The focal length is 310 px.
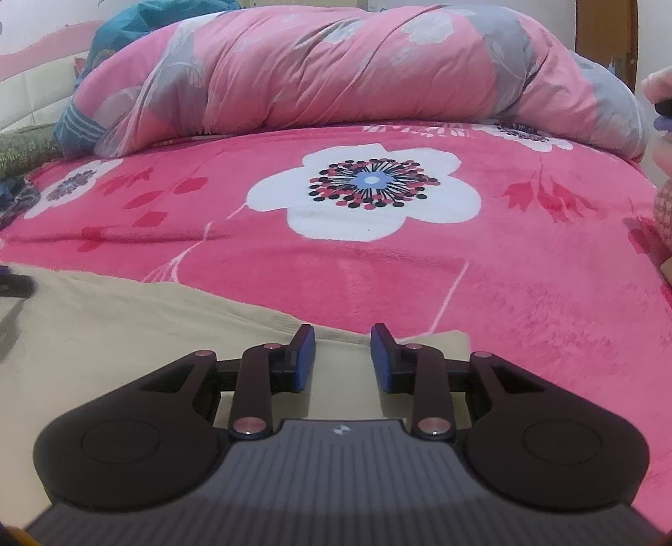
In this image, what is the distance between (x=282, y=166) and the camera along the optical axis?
1.271 ft

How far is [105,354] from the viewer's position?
0.437ft

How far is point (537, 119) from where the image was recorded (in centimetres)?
51.5

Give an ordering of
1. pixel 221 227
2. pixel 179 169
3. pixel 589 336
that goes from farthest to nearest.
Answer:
pixel 179 169, pixel 221 227, pixel 589 336

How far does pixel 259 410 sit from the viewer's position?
0.206ft

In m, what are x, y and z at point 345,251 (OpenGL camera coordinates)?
(0.003, 0.006, -0.236)

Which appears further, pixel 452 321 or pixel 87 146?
pixel 87 146

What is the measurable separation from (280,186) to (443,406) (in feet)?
1.02

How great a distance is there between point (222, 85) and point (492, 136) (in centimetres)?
47.6

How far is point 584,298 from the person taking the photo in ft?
0.60

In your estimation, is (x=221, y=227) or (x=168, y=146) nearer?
(x=221, y=227)

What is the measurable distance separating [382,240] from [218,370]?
18.4 cm

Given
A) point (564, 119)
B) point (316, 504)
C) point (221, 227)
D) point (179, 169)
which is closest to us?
point (316, 504)

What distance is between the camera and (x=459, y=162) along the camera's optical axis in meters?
0.38

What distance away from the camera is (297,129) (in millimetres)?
499

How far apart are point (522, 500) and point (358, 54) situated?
550 millimetres

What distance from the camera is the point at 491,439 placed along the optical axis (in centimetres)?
4.9

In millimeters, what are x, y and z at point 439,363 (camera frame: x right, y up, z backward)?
(29, -30, -86)

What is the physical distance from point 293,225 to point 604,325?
26.2cm

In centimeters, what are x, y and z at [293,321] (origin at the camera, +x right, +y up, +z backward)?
(-2.3, -2.9, -14.8)

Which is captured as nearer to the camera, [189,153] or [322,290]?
[322,290]

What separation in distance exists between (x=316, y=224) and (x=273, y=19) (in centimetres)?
47.3

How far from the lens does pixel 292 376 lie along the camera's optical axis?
0.09 meters
